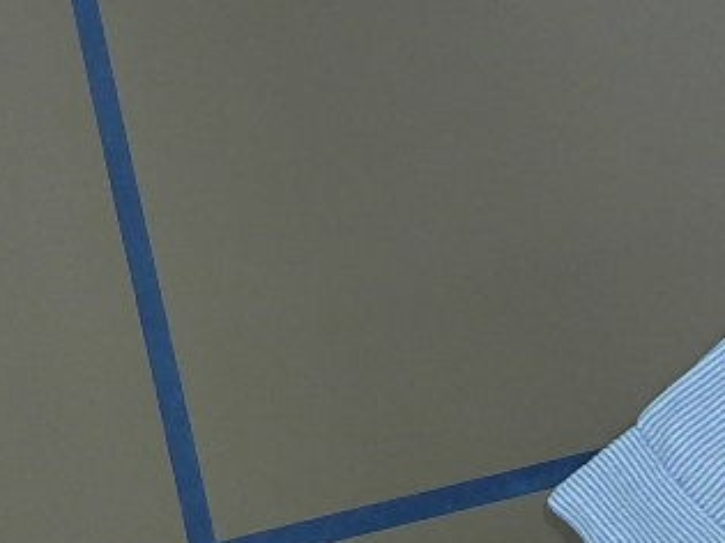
Query: So how far away from us is the spot at (574, 256) in this picture, in millimeters? Roughly is fine.
Result: 409mm
Query: At what distance from the camera does the spot at (622, 419) appear, in millimeters? Roughly is fine.
Result: 398mm
Query: Can you tell how far the spot at (240, 541) is from the camera, in millimeters? Roughly is fine.
Result: 389mm
Query: the depth at the spot at (507, 300), in millimeters? Roughly is fine.
Result: 406mm
Query: Estimate the camera's range to the spot at (33, 205). (in millimeters) Roughly is fine.
Result: 412mm
Query: what is distance of the spot at (583, 182) to the camera
(in millimeters) Roughly is fine.
Result: 414mm
Query: what's the real distance the spot at (622, 419) to the spot at (507, 300)
(in millimeters) Roughly is fine.
Result: 62mm
Query: Please report the distance between the lens and the spot at (390, 215). (in millimeters) Roughly is fine.
Result: 412mm
